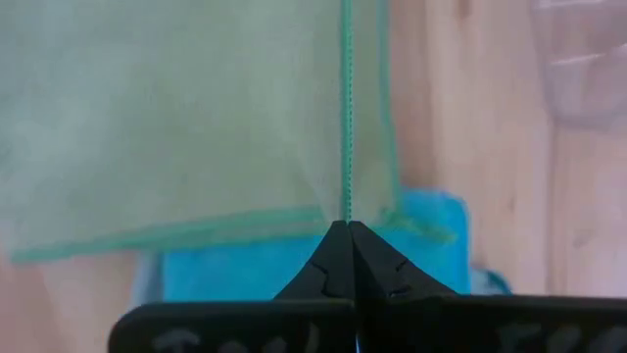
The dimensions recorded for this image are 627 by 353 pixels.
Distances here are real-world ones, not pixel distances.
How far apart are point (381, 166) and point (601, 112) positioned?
0.481ft

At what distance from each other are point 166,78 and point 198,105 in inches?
0.76

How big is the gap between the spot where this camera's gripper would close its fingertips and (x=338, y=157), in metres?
0.074

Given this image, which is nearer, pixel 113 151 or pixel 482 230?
pixel 113 151

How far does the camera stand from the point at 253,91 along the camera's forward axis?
164 mm

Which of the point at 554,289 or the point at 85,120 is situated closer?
the point at 85,120

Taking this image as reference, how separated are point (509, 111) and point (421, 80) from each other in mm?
60

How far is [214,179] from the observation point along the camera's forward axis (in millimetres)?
168

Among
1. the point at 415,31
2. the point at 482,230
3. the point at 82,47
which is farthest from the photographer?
the point at 482,230

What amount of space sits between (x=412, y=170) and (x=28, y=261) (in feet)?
0.692

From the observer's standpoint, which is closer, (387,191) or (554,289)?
(387,191)

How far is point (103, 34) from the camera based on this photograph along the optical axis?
14.7cm

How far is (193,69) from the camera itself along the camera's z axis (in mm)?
156

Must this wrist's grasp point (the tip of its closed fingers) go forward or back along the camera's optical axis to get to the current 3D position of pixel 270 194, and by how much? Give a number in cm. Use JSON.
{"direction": "forward", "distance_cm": 6.4}

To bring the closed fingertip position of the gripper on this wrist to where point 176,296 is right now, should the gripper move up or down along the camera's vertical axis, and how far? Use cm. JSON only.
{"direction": "down", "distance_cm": 4.2}

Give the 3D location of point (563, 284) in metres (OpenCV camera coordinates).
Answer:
(0.171, 0.073, 0.215)

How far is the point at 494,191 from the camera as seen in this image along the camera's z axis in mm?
195

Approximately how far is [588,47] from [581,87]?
23mm

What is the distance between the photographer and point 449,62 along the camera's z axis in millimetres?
177

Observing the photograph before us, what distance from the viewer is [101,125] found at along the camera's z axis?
0.154 m

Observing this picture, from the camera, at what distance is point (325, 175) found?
177 mm

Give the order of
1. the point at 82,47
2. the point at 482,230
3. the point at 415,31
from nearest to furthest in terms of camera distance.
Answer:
the point at 82,47 < the point at 415,31 < the point at 482,230

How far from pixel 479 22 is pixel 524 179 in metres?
0.099

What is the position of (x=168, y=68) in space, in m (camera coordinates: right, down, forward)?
(-0.072, -0.054, 0.154)

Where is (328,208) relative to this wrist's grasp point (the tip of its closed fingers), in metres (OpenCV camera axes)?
(-0.003, -0.002, 0.068)

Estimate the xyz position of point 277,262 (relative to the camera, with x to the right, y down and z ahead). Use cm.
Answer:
(-2.0, 4.5, 16.9)

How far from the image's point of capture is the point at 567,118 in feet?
0.638
